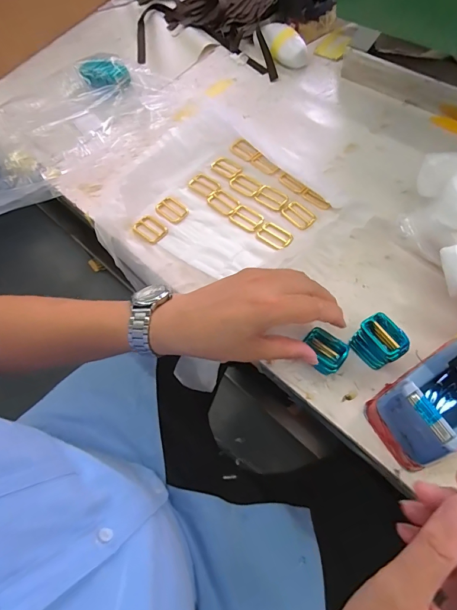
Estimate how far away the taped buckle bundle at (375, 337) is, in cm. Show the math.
Opposite edges: (361, 322), (398, 359)
Physical size: about 5.5 cm
Size in the image = sqrt((398 - 361)^2 + (359 - 322)^2) = 52 px
Focal length: about 350 px
Depth = focal length * physical size / size in the image = 350 * 5.5 / 52 = 37.0 cm
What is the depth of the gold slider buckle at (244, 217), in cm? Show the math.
Opposite edges: (233, 210), (260, 227)
Physical size: about 4.5 cm
Size in the image = sqrt((260 - 233)^2 + (227 - 210)^2) = 32 px
Depth = focal length * physical size / size in the image = 350 * 4.5 / 32 = 49.2 cm
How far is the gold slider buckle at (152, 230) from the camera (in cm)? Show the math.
Opposite edges: (139, 219), (160, 240)
Physical size: about 4.1 cm
Size in the image = sqrt((160 - 139)^2 + (240 - 219)^2) = 30 px
Depth = focal length * physical size / size in the image = 350 * 4.1 / 30 = 47.8 cm
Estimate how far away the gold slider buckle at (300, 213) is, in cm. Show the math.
Opposite edges: (285, 205), (311, 225)
Physical size: about 4.6 cm
Size in the image = sqrt((311 - 285)^2 + (225 - 205)^2) = 33 px
Depth = focal length * physical size / size in the image = 350 * 4.6 / 33 = 48.8 cm
